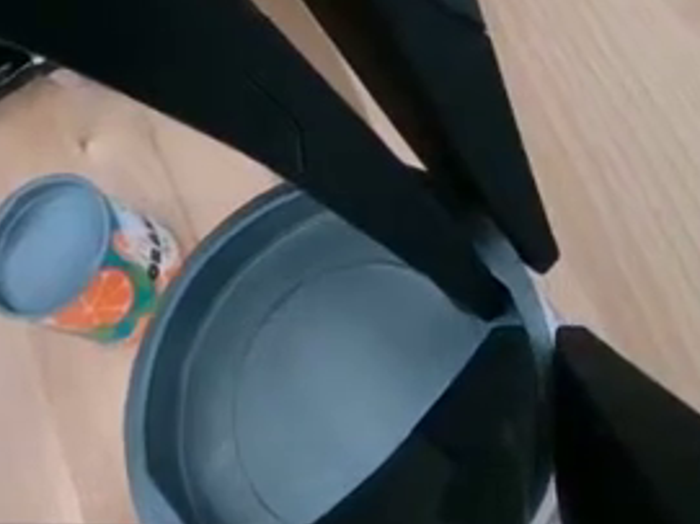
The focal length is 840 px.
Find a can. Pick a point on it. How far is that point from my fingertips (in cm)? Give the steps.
Where the fingertips would meet: pixel (534, 358), depth ≈ 11.0 cm
Can: pixel (78, 256), depth ≈ 34.2 cm
Forward = object depth − fingertip depth = 34.2 − 11.0 = 23.2 cm
Right of the fingertips ≈ -16.5 cm
Down from the fingertips ≈ -0.1 cm
Total distance = √(forward² + right² + down²) = √(23.2² + (-16.5)² + (-0.1)²) = 28.5 cm
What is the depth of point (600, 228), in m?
0.30
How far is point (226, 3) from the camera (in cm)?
8.2
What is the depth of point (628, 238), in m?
0.29
